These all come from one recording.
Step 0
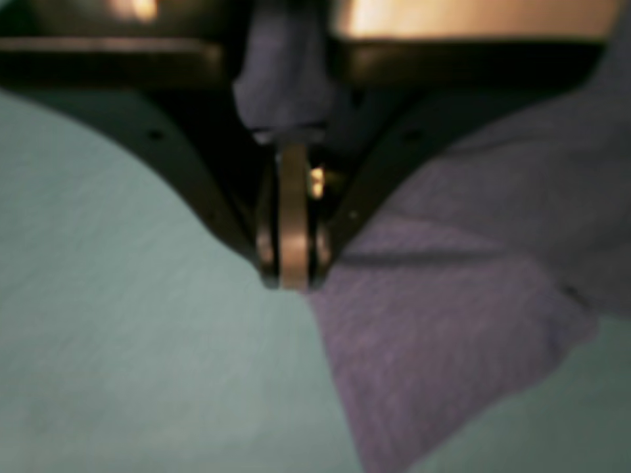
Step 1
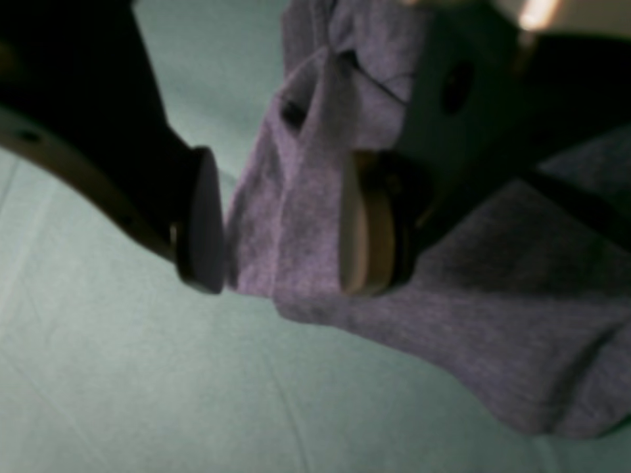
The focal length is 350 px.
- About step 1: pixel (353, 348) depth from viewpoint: 21 centimeters
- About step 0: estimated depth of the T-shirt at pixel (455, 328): 24 centimeters
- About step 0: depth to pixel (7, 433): 15 centimeters
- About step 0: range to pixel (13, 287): 14 centimeters
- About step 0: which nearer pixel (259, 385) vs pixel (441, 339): pixel (259, 385)
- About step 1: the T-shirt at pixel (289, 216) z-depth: 18 centimeters
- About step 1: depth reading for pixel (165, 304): 25 centimeters
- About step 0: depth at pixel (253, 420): 20 centimeters
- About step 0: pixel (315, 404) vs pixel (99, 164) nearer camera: pixel (99, 164)
